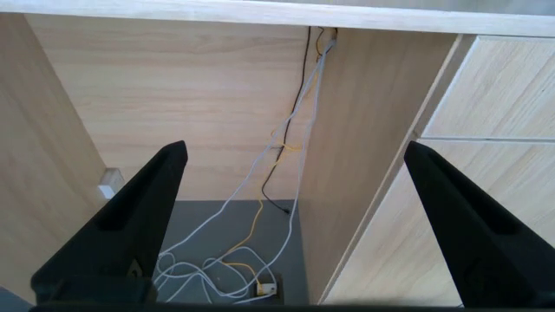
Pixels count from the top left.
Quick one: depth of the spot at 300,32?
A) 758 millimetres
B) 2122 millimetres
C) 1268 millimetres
A

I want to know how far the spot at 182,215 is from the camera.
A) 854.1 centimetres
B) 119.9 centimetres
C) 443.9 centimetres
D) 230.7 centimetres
B

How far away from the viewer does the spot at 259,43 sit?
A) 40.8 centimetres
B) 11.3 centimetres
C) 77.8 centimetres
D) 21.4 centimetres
C

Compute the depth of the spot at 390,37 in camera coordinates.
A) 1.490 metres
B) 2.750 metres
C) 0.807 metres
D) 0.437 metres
D

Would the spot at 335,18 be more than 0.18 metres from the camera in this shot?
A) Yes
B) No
A

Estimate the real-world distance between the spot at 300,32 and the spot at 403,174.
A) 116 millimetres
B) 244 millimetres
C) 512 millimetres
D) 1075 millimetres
C

